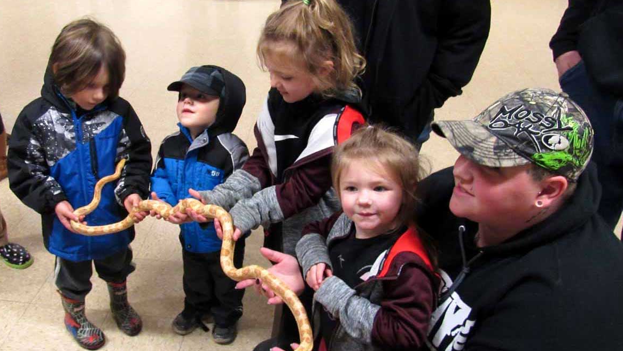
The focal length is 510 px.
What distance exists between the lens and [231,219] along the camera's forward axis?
1542 mm

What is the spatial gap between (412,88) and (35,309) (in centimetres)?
189

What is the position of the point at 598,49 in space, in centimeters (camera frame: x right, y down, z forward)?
(98, -43, 176)

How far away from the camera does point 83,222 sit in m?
1.80

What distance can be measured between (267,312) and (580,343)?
165 cm

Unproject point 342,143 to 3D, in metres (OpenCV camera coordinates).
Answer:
(0.08, -0.08, 1.33)

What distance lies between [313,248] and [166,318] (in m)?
1.25

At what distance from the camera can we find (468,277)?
1.13 m

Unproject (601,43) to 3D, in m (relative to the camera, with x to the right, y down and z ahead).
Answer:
(0.99, -0.45, 1.75)

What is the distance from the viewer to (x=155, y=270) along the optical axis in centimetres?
257

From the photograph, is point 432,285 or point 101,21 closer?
point 432,285

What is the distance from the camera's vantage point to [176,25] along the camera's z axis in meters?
5.89

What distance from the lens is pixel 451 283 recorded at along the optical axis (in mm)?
1168

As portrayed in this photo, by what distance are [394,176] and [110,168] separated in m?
1.09

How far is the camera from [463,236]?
1.18 m

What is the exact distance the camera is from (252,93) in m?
4.42

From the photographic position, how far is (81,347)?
2.14 m

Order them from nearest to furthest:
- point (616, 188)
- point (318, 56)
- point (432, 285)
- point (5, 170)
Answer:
point (432, 285), point (318, 56), point (616, 188), point (5, 170)

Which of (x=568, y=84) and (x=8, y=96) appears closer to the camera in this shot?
(x=568, y=84)

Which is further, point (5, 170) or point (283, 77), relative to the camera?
point (5, 170)

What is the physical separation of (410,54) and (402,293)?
2.85 feet

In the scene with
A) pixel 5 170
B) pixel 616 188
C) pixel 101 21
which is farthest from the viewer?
pixel 101 21

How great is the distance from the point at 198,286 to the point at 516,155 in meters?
1.49
